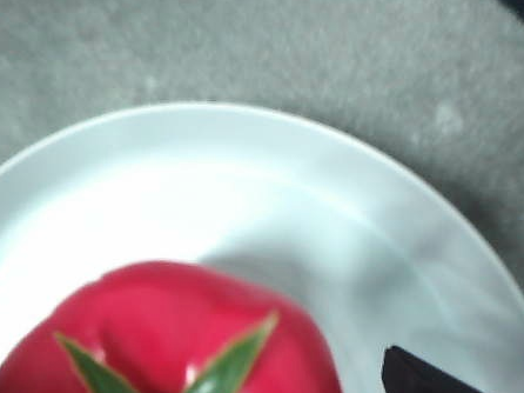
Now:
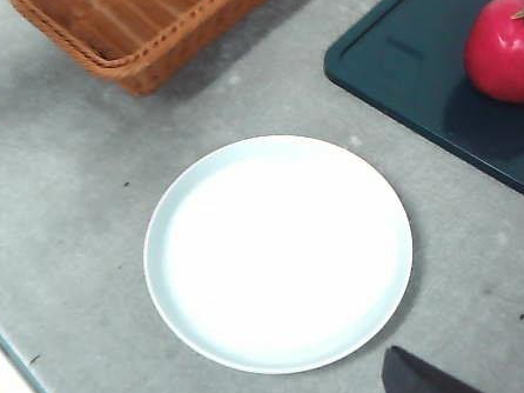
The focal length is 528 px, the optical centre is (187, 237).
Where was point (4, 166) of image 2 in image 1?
out of view
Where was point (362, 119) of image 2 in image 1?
[472, 46]
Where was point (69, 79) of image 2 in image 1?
out of view
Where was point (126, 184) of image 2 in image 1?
out of view
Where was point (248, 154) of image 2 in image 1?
[147, 141]
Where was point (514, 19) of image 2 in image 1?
out of view
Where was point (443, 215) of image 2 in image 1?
out of view
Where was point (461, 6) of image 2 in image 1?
out of view
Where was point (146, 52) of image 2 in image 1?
out of view
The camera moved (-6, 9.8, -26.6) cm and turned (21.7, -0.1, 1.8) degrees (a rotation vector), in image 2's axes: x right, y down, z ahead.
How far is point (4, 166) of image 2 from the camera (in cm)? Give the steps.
In image 1: out of view, so can't triangulate
Estimated depth ≈ 49.0 cm
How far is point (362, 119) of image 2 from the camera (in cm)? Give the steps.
In image 1: (472, 46)
Lens distortion: small
Without the rotation = (472, 46) rotated by (-21.7, 0.1, -1.8) degrees = (453, 245)
Parallax in y = 245 − 119 = 126 px
Pixels from centre = 245 − 237 = 8 px
Depth = (focal length × move down − pixels from centre × move ahead) ÷ parallax = (528 × 9.8 − 8 × (-26.6)) ÷ 126 = (5174.4 − (-212.8)) ÷ 126 = 5387.2 ÷ 126 = 42.8 cm
